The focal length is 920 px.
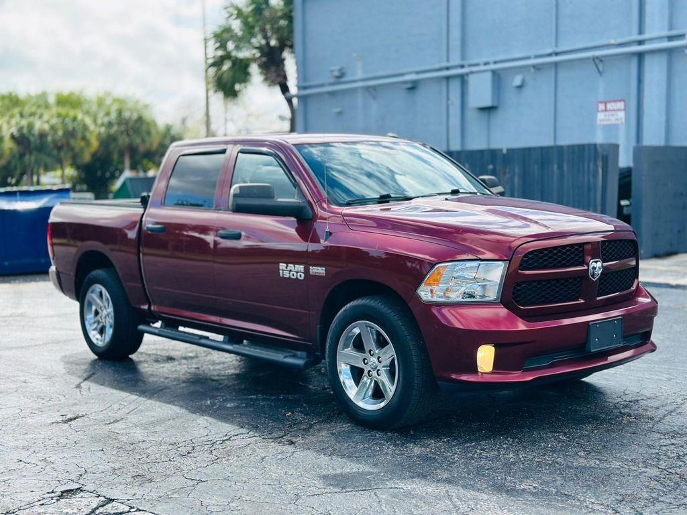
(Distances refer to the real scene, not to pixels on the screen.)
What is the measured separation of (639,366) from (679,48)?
1362 centimetres

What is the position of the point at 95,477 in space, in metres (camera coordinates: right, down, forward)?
(-1.33, 1.18, 4.95)

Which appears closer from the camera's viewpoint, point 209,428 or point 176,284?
point 209,428

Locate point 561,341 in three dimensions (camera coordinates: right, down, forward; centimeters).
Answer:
(125, 48, 530)

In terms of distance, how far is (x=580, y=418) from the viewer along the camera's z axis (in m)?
5.82

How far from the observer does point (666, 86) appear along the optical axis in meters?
19.3

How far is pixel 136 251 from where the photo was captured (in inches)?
303

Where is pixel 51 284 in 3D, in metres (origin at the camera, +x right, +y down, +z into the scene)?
(-4.64, 0.43, 14.66)

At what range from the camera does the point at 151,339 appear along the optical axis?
30.6 ft

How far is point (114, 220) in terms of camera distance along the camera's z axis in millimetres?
7980

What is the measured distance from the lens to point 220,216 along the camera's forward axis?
690 centimetres

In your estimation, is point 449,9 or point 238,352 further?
point 449,9

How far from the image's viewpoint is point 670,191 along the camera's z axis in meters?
16.9

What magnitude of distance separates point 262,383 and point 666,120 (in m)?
14.8

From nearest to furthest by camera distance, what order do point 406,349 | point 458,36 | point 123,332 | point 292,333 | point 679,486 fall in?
point 679,486
point 406,349
point 292,333
point 123,332
point 458,36

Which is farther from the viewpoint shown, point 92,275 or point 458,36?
point 458,36

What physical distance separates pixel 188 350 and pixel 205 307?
5.74 ft

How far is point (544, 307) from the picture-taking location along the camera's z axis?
17.5ft

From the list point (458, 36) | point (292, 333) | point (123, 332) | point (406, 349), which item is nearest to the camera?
point (406, 349)

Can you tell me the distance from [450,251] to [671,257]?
1264 cm

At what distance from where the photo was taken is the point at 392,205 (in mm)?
6105

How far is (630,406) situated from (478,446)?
135 centimetres

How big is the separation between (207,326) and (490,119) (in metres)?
17.7
